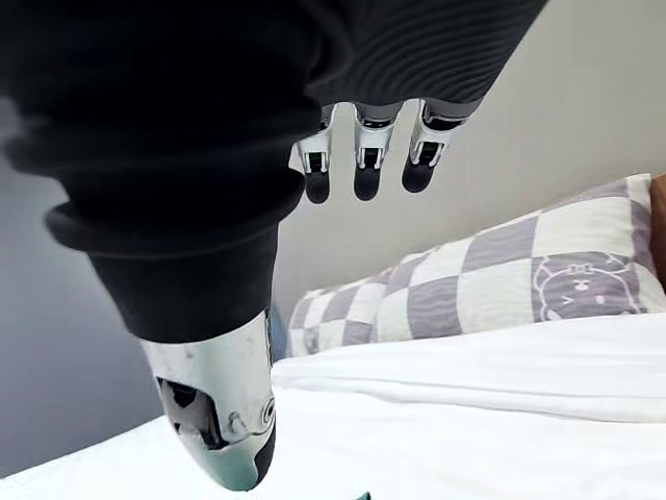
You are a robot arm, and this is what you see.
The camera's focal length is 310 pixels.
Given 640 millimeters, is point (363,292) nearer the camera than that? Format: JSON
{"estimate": false}

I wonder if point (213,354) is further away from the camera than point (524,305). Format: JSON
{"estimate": false}

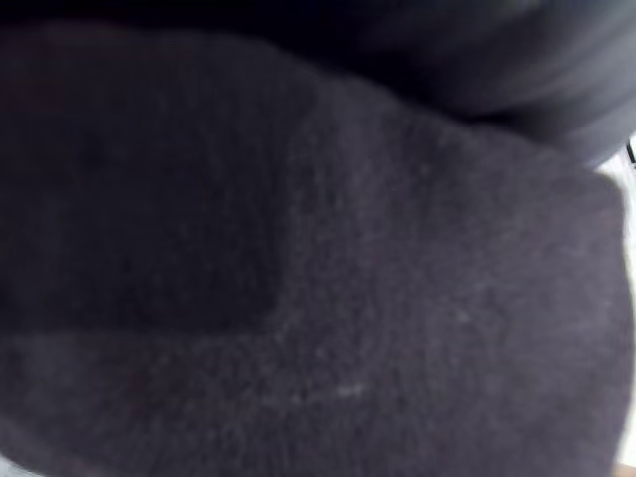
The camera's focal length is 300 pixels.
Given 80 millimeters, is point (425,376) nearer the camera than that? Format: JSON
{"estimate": true}

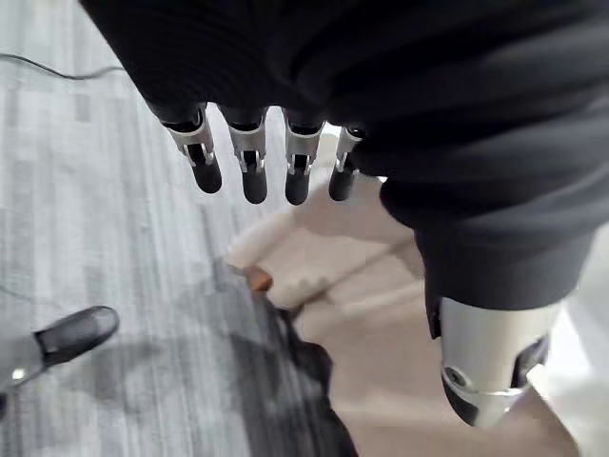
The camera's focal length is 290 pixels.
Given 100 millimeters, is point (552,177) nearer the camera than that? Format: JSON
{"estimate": true}

